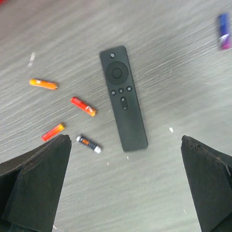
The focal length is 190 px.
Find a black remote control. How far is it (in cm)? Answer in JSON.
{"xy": [123, 103], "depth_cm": 26.9}
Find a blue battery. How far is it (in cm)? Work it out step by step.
Position in the image: (224, 31)
Edge pixels: (222, 13), (226, 49)
Span in pixels = √((226 - 222)² + (49 - 13)²) = 36 px
Physical span ≈ 4.4 cm
Distance from the camera = focal length × physical span / span in pixels = 190 × 4.4 / 36 = 23.2 cm
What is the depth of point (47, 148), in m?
0.111
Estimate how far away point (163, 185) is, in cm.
29.5
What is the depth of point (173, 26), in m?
0.252
